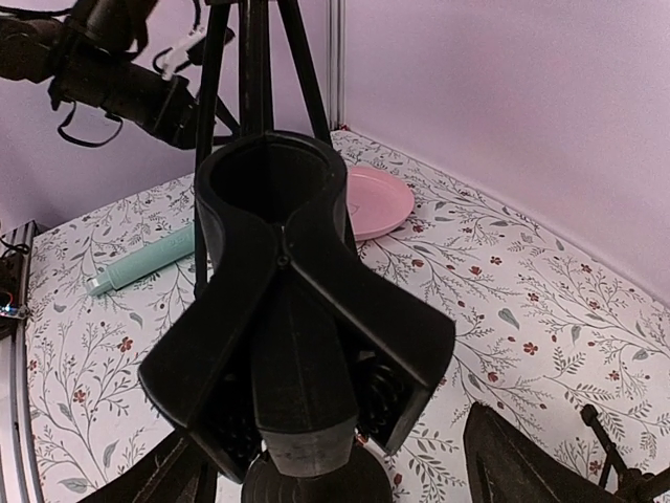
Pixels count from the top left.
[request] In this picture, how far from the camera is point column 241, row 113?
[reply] approx. 18.6 centimetres
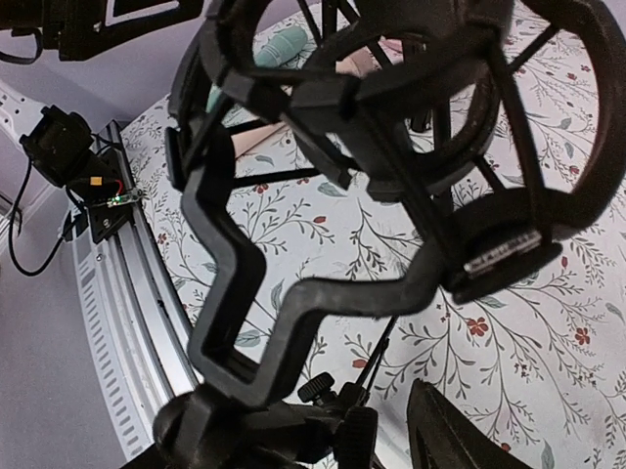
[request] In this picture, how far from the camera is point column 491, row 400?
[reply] approx. 18.9 centimetres
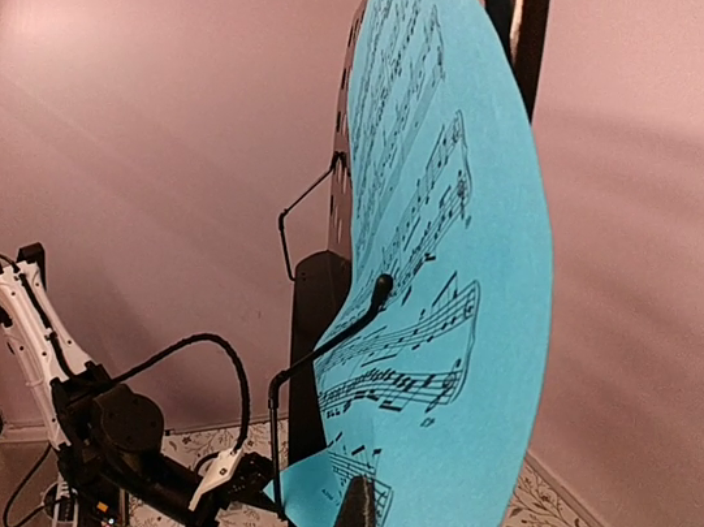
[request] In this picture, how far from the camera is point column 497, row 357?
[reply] approx. 6.2 centimetres
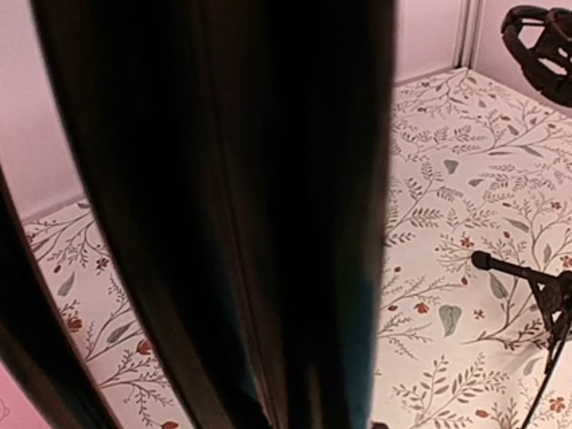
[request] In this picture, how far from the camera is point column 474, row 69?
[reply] approx. 79.9 centimetres
